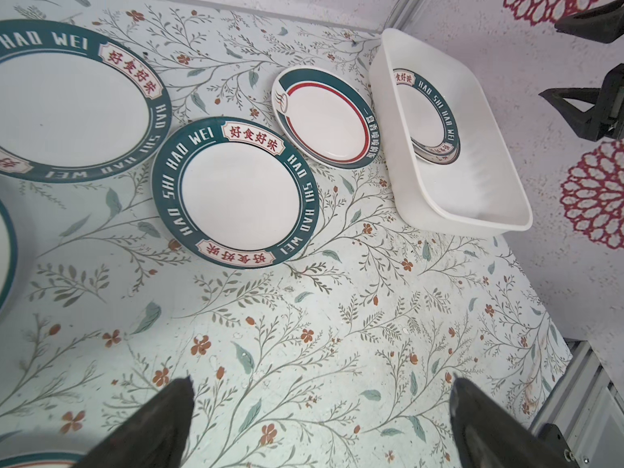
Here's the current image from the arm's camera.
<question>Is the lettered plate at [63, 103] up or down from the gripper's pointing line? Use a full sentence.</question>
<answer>For pointing at the lettered plate at [63, 103], the required vertical shift in the end effector's frame is up.</answer>
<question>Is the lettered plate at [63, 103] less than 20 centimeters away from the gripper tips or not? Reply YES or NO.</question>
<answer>NO</answer>
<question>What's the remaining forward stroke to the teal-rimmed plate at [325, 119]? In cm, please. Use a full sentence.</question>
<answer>Ignoring sideways offset, the teal-rimmed plate at [325, 119] is ahead of the fingertips along the gripper's axis by 39.0 centimeters.</answer>
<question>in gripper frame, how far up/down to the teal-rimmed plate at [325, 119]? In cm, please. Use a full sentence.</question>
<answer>The TCP, moving up or down in the gripper's frame to center on the teal-rimmed plate at [325, 119], needs to go 5.1 centimeters up.</answer>
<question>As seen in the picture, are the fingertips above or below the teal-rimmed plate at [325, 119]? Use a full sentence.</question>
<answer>In the picture, the fingertips are below the teal-rimmed plate at [325, 119].</answer>
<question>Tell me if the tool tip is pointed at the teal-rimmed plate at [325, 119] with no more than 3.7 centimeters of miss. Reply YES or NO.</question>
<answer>NO</answer>
